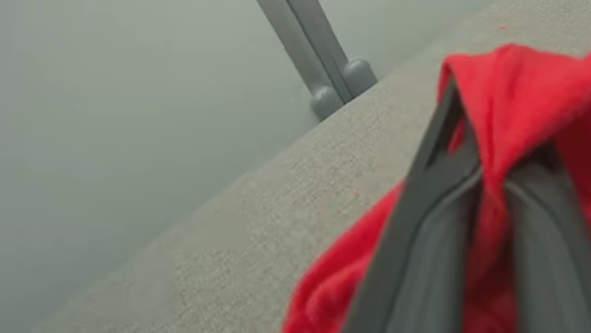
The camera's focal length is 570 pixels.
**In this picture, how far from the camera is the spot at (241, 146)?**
around 72.6 centimetres

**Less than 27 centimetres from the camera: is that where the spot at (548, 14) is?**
no

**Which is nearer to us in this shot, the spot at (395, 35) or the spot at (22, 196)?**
the spot at (22, 196)

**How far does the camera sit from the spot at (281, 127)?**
around 74.3 centimetres

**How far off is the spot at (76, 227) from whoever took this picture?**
around 66.1 centimetres

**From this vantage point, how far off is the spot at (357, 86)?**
around 76.2 centimetres

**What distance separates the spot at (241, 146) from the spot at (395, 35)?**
around 25.6 centimetres

